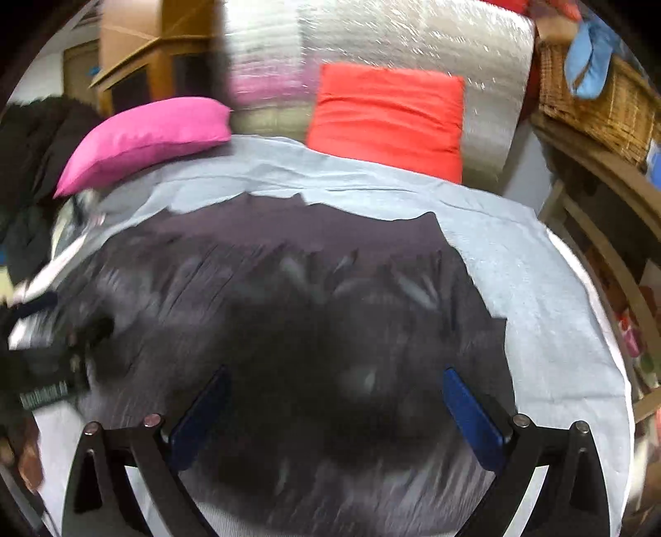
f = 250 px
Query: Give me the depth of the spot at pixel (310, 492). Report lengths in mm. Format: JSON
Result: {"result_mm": 117}
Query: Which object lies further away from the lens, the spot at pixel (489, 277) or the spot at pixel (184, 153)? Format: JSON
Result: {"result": "spot at pixel (184, 153)"}
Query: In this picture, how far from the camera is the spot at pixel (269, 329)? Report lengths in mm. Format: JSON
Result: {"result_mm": 198}
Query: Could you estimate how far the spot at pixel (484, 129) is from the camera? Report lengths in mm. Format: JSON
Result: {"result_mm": 593}
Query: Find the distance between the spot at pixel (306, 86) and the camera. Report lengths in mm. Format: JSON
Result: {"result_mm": 618}
